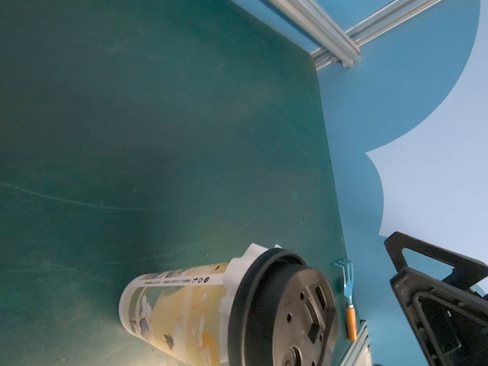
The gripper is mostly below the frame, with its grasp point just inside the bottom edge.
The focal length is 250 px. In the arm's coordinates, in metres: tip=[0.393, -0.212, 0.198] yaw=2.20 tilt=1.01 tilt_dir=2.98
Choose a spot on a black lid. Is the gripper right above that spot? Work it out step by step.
Black lid: at (284, 315)
Spot straight below the gripper: (84, 311)
Error right in the image ≈ 0.041 m
Error up in the image ≈ 0.009 m
Image right, in the arm's axes = (cos(yaw), sin(yaw)) = (cos(2.20), sin(2.20)) = (-0.589, 0.808)
Image up, in the arm's axes = (-sin(yaw), cos(yaw)) = (-0.808, -0.589)
Move = error right × image right + error up × image up = 0.041 × (-0.589, 0.808) + 0.009 × (-0.808, -0.589) = (-0.031, 0.028) m
Target = tip + move = (0.393, -0.212) + (-0.031, 0.028) = (0.362, -0.184) m
Length of the move = √((-0.031)² + 0.028²) = 0.042 m
Lined up (within 0.02 m)? 0.042 ≥ 0.02, so no
